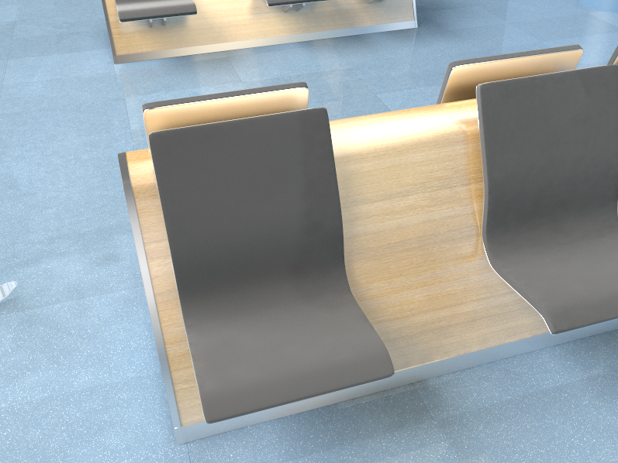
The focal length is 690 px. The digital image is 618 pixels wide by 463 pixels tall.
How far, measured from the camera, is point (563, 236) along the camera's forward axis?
2.21 meters

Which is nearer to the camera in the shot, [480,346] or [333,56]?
[480,346]

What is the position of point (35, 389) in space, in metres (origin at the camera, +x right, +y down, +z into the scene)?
(-0.90, 0.52, 2.30)

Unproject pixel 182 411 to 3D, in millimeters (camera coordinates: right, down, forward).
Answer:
(-375, 537, 2067)

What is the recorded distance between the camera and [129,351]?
243cm

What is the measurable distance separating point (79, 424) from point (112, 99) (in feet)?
8.59

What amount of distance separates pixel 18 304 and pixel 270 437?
1196 mm

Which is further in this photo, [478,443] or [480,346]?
[480,346]

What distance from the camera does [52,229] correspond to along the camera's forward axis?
311 cm

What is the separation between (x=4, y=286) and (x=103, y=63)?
2.58 m

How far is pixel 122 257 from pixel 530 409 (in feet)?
5.67

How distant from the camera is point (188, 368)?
6.70 feet

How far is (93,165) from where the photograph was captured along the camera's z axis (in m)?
3.60

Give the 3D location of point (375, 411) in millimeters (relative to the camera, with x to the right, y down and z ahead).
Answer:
(210, 566, 2151)

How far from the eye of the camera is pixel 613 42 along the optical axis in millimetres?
4899

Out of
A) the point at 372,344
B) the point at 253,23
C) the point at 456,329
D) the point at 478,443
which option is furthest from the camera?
the point at 253,23

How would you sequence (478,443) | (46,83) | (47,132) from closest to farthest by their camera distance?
(478,443) → (47,132) → (46,83)

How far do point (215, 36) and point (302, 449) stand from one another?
3619 mm

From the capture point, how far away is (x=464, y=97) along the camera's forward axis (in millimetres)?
2304

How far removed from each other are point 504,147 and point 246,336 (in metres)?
0.96

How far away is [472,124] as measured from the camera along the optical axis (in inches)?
83.1

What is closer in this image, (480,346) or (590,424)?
(590,424)

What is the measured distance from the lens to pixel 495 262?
2.13 m
